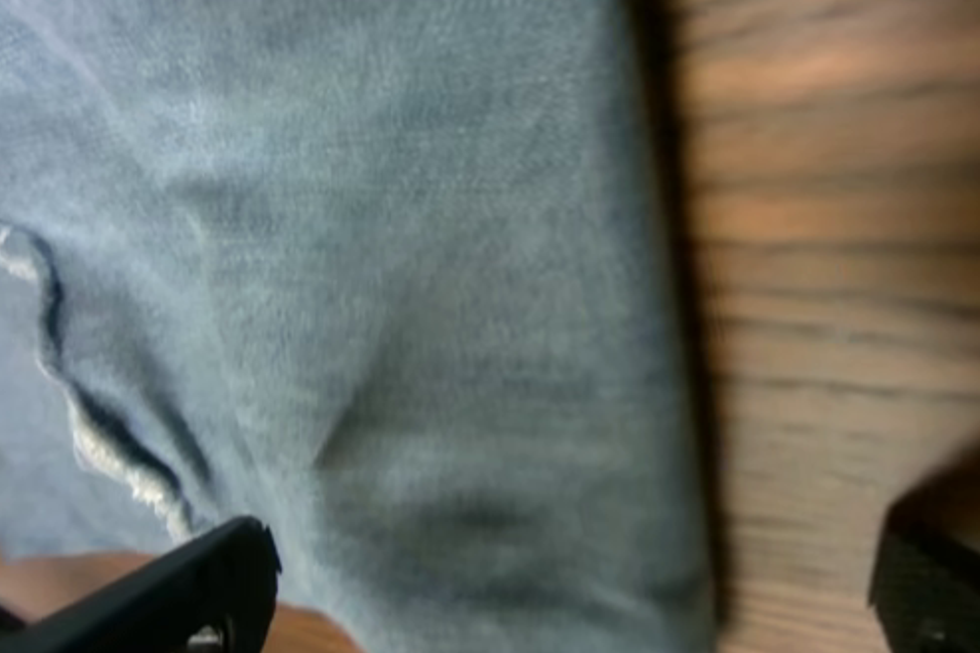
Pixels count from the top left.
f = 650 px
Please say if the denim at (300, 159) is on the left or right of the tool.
left

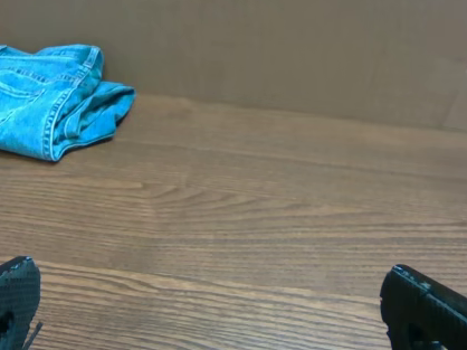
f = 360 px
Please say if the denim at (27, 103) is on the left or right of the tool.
left

